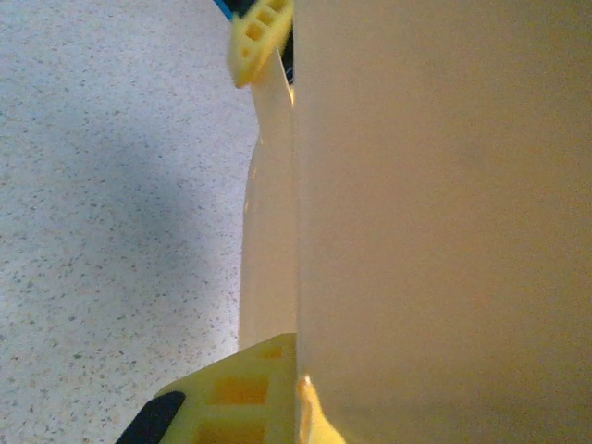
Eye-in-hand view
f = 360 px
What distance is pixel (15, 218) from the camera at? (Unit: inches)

Depth: 10.0 in.

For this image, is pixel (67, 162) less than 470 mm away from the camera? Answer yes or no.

Yes.

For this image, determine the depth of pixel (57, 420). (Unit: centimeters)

It's 21.9 cm away.

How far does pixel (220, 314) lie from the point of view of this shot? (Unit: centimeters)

Close to 34.6 cm.

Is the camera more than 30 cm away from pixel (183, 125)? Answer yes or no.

Yes.

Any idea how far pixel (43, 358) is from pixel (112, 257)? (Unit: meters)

It's about 0.088 m.

